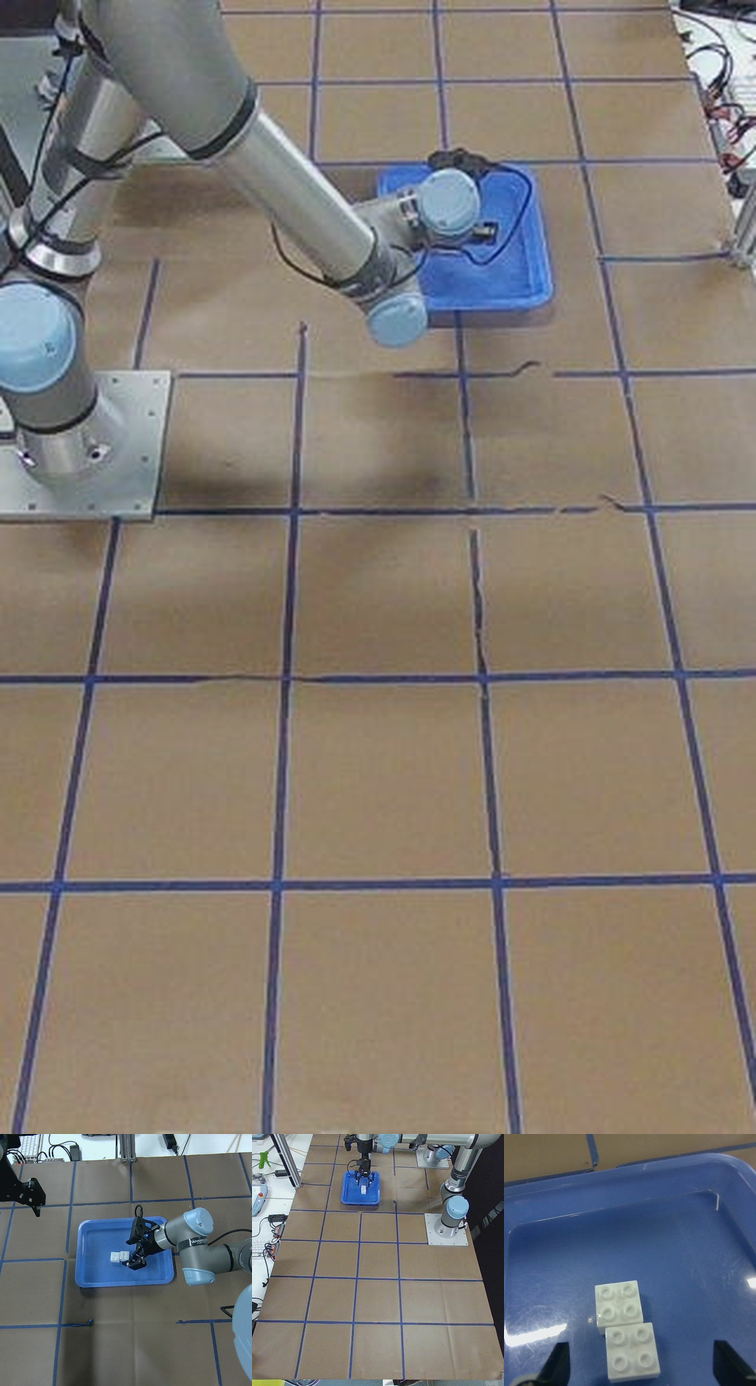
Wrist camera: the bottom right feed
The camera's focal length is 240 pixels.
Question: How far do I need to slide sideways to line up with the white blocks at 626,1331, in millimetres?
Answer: left 9 mm

